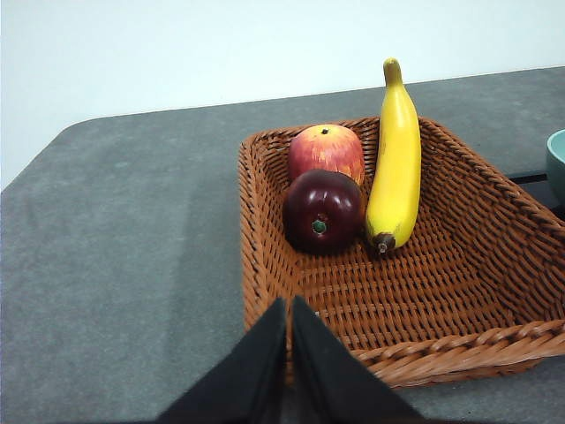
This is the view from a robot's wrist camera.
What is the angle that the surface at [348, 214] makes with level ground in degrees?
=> 62
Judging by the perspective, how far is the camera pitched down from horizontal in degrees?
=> 33
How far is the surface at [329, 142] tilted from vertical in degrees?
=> 67
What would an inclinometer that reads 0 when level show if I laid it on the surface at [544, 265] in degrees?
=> 68
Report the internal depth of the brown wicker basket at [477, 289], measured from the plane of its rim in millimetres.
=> 53
